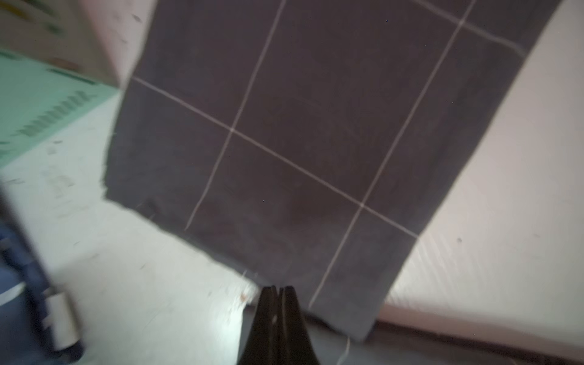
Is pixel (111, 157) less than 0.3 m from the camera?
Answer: Yes.
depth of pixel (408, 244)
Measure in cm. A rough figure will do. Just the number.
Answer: 13
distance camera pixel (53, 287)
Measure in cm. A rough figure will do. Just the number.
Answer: 18
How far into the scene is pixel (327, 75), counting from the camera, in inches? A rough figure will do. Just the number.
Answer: 5
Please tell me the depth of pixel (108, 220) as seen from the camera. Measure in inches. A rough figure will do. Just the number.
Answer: 7
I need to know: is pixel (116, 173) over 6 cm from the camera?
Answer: Yes.
